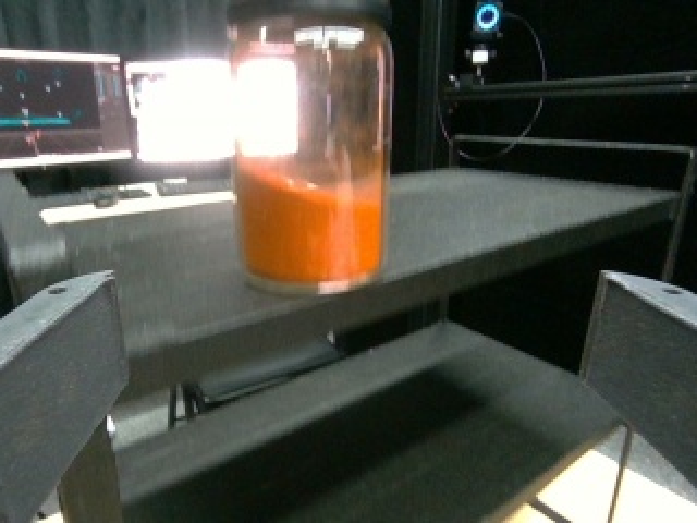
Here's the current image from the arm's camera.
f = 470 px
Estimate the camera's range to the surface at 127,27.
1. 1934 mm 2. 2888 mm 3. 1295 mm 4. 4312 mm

1

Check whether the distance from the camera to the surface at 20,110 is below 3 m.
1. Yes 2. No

1

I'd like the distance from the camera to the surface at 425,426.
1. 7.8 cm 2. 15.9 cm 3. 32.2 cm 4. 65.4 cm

3

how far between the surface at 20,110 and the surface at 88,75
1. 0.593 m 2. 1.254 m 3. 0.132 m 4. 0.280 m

4

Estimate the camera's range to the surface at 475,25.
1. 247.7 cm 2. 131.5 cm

2

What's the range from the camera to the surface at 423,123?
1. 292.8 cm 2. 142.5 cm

2

